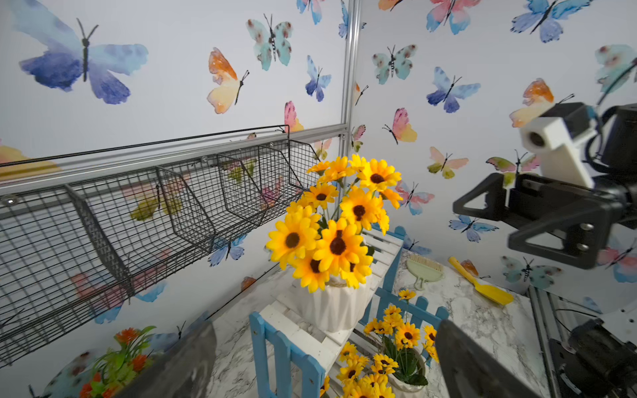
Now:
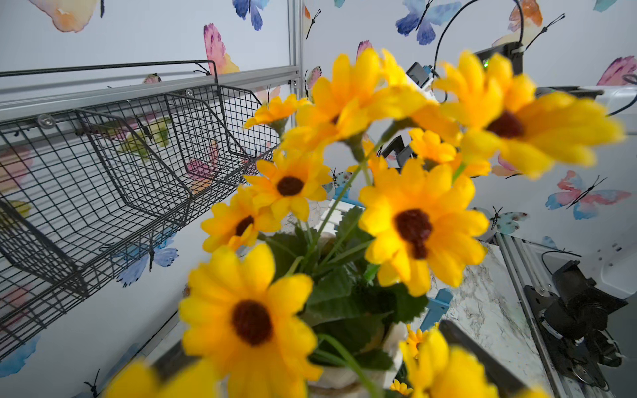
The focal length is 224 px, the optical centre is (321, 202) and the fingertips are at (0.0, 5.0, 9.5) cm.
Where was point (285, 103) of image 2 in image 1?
[324, 164]
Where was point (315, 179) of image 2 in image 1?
[329, 197]
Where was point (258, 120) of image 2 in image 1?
[312, 170]
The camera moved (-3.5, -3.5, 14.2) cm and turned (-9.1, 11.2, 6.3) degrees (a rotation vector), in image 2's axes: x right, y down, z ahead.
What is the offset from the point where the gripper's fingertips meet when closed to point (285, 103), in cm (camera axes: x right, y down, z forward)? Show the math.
Same point in image 1: (324, 164)
Lens distortion: small
Without the rotation = (324, 164) rotated by (9.1, -11.2, -6.3) degrees = (272, 127)
Parallax in y = 127 - 103 = 24 px
Pixels from centre = 127 - 202 = -75 px
Depth = (focal length * move down - pixels from centre * move ahead) / parallax = (224 * (-3.5) - (-75) * 14.2) / 24 = (-784 - (-1065)) / 24 = 281 / 24 = 11.7 cm
Right of the camera ~ -1.8 cm
Down from the camera ~ -4.9 cm
From the fingertips = (right, down, depth) - fingertips = (-1.8, -4.9, 11.7) - (0.0, 5.0, 9.5) = (-1.8, -9.9, 2.2) cm
Between the fingers? no
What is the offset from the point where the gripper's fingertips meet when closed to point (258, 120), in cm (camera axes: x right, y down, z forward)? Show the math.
Same point in image 1: (312, 170)
Lens distortion: small
Without the rotation = (312, 170) rotated by (9.1, -11.2, -6.3) degrees = (260, 135)
Parallax in y = 135 - 120 = 15 px
Pixels from centre = 135 - 202 = -67 px
Depth = (focal length * move down - pixels from centre * move ahead) / parallax = (224 * (-3.5) - (-67) * 14.2) / 15 = (-784 - (-951.4)) / 15 = 167.4 / 15 = 11.2 cm
Right of the camera ~ -3.1 cm
Down from the camera ~ -3.8 cm
From the fingertips = (right, down, depth) - fingertips = (-3.1, -3.8, 11.2) - (0.0, 5.0, 9.5) = (-3.1, -8.8, 1.7) cm
Between the fingers? no
